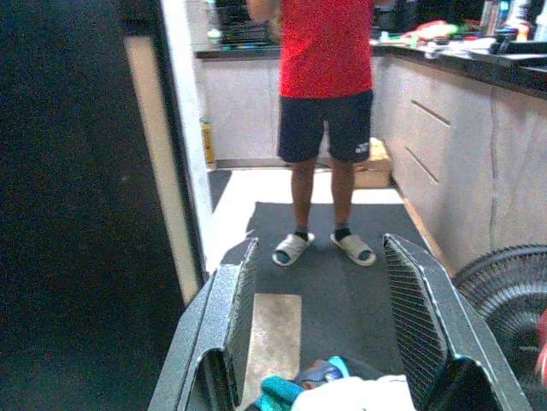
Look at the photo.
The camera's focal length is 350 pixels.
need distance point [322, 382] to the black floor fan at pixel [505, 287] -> Measured point to point, point [322, 382] and the black floor fan at pixel [505, 287] are 35.2 cm apart.
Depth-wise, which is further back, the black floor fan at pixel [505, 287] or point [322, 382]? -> From the camera's viewpoint, the farther of the black floor fan at pixel [505, 287] and point [322, 382] is the black floor fan at pixel [505, 287].
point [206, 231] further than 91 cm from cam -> Yes
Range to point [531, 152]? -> Seen from the camera, point [531, 152] lies at a depth of 85.9 cm.
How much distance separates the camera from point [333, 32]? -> Point [333, 32] lies at roughly 107.1 cm from the camera.
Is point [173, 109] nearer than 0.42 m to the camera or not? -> No
